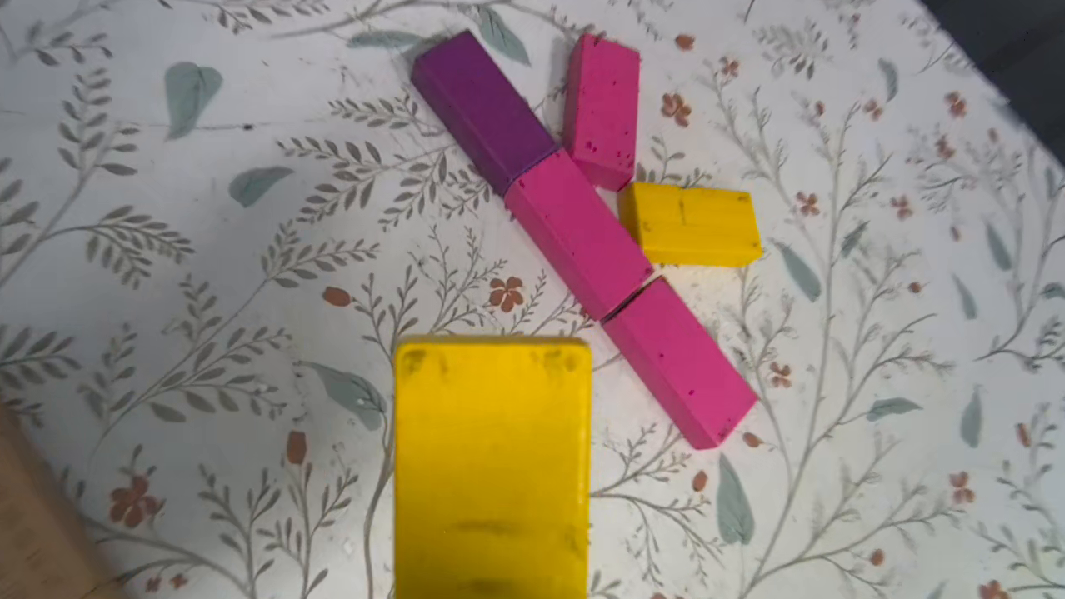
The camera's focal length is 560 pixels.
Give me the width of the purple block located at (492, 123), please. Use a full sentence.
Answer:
For the purple block located at (492, 123), the width is 0.030 m.
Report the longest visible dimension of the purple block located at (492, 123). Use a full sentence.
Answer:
The physical length of the purple block located at (492, 123) comes to roughly 0.057 m.
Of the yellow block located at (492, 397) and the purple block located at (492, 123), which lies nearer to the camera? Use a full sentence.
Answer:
In this photo, of the yellow block located at (492, 397) and the purple block located at (492, 123), the one closer to the camera is the yellow block.
